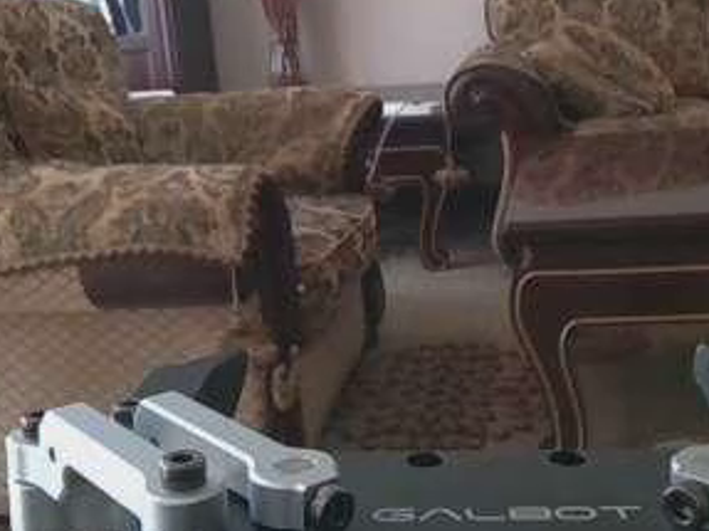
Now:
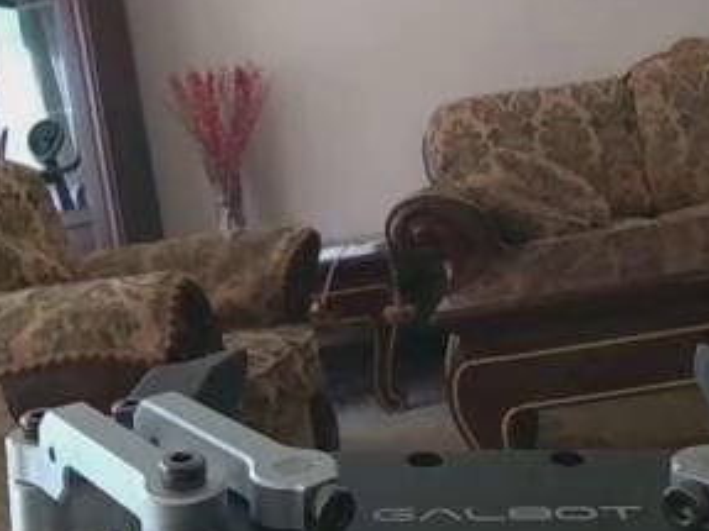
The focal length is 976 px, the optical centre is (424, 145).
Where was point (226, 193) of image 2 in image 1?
[281, 31]
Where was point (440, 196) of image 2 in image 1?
[504, 65]
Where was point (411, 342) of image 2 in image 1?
[459, 202]
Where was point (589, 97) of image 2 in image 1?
out of view
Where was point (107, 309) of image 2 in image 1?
[184, 204]
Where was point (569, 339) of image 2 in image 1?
[638, 262]
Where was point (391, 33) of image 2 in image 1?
out of view
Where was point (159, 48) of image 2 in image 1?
out of view
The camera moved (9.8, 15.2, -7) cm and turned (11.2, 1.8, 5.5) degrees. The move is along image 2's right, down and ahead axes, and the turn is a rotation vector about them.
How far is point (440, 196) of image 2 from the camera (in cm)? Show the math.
Match in image 1: (504, 65)
Lens distortion: small
With the camera's turn undone = (504, 65) rotated by (-11.2, -1.8, -5.5) degrees = (474, 250)
Disparity in y = 250 - 196 = 54 px
Pixels from centre = 250 - 145 = 105 px
Depth = (focal length * move down - pixels from centre * move ahead) / disparity = (976 * 15.2 - 105 * (-7)) / 54 = (14835.2 - (-735)) / 54 = 15570.2 / 54 = 288.3 cm
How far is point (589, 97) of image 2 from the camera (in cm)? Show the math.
Match in image 1: out of view, so can't triangulate
Estimated depth: about 341.5 cm
